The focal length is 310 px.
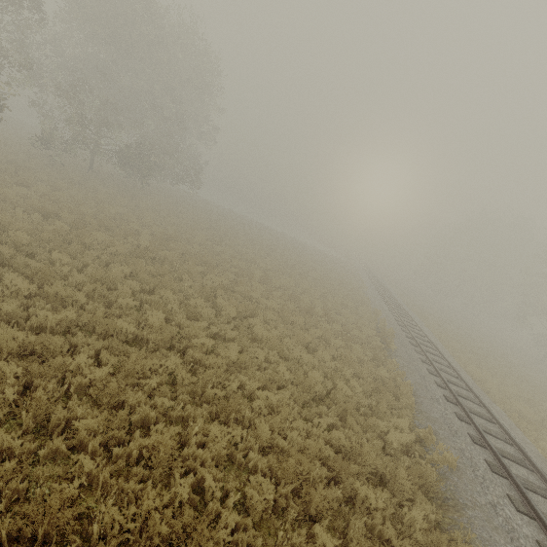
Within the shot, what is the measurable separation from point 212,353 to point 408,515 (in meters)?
6.04

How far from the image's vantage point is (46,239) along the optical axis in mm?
11457

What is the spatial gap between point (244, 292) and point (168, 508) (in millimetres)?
10789

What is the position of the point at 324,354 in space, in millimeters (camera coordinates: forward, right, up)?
(11665, 1955, -3125)

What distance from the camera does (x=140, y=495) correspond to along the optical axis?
15.2ft

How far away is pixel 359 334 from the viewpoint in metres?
15.9

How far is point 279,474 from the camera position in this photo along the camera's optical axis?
18.8 feet

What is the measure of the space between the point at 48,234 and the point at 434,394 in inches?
628

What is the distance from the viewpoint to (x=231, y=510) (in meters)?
4.85

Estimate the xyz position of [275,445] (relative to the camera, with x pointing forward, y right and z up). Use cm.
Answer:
(676, 6, -385)

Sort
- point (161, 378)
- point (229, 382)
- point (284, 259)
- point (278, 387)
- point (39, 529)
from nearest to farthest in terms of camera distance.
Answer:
point (39, 529), point (161, 378), point (229, 382), point (278, 387), point (284, 259)

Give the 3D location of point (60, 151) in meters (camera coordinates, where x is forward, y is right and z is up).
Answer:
(25.02, -16.48, 9.39)

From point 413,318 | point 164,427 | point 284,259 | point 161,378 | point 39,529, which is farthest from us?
point 284,259

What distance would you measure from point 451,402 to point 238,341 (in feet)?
28.4

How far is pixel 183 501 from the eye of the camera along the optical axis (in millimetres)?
4617

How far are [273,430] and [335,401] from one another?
284 cm

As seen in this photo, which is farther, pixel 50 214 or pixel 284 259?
pixel 284 259

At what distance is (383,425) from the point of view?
906 cm

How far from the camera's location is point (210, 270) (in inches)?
623

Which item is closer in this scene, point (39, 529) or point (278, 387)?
point (39, 529)

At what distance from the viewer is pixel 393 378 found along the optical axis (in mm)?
12553

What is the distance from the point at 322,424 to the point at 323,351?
4.04 meters

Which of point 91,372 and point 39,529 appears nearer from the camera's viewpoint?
point 39,529
